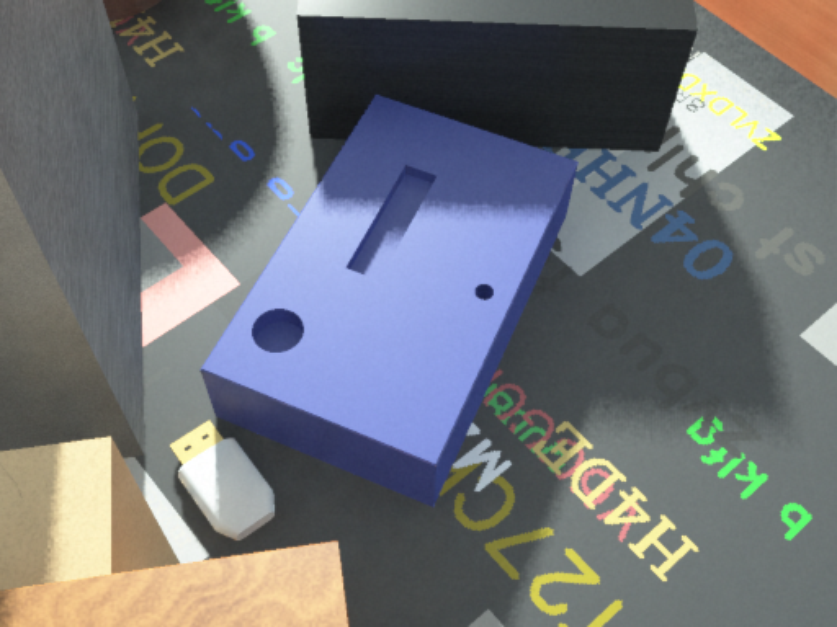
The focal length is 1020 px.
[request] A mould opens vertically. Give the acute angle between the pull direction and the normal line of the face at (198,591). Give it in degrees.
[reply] 11°
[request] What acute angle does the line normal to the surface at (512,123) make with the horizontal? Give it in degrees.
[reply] 0°
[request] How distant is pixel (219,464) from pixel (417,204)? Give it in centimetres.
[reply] 10.5 cm
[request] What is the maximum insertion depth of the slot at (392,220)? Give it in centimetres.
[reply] 0.5 cm
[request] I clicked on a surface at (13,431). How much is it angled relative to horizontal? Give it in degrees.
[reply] 90°
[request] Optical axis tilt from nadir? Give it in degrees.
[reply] 33°
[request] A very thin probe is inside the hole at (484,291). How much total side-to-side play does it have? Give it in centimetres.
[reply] 0.6 cm
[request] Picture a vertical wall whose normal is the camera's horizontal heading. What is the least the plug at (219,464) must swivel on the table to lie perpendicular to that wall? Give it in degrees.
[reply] 39°
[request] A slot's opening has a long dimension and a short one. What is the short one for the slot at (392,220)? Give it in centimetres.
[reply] 1.1 cm
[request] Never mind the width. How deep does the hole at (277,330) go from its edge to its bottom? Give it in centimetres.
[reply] 0.8 cm
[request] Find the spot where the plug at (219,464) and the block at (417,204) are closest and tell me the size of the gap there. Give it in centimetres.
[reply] 0.4 cm
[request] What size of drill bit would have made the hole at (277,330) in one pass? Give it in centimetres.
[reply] 1.6 cm
